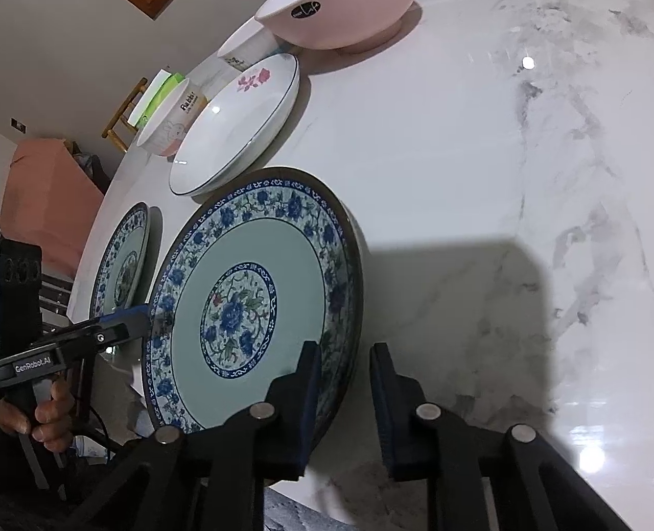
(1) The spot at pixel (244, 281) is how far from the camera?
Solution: Around 0.192 m.
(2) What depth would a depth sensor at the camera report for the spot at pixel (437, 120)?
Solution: Around 0.161 m.
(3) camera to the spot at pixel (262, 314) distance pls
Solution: Around 0.174 m.
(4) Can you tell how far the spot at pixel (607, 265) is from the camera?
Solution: Around 0.088 m.
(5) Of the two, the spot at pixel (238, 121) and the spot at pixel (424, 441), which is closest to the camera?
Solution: The spot at pixel (424, 441).
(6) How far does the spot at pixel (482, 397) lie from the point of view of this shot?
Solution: Around 0.102 m.
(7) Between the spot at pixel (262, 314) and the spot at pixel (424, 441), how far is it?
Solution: Around 0.123 m.
